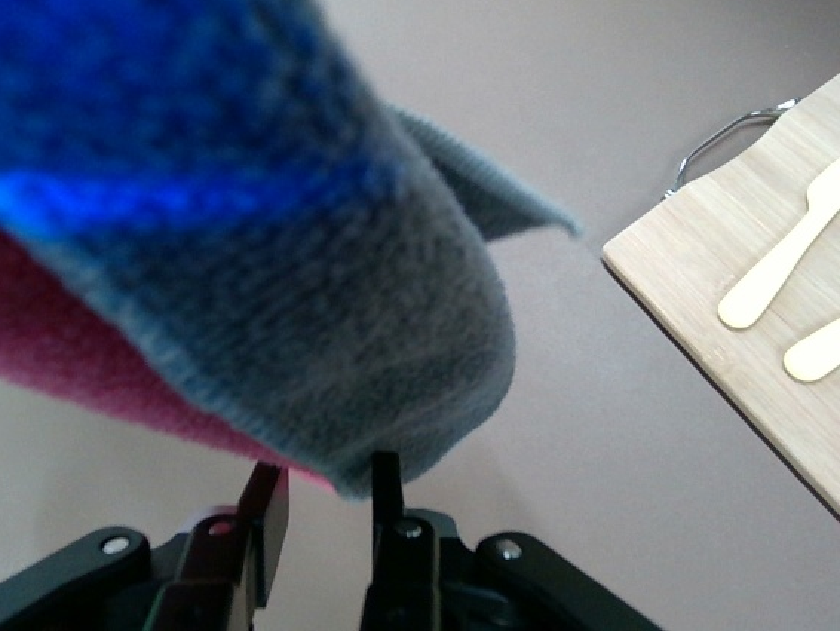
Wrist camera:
Query: How big a vertical shift, in the tool frame, aims the gripper at the cloth at (135, 92), in cm?
Result: up 9.0 cm
Query: Looking at the image, how far left or right of the fingertips is the cloth at (135, 92), in cm?
Result: left 1.3 cm
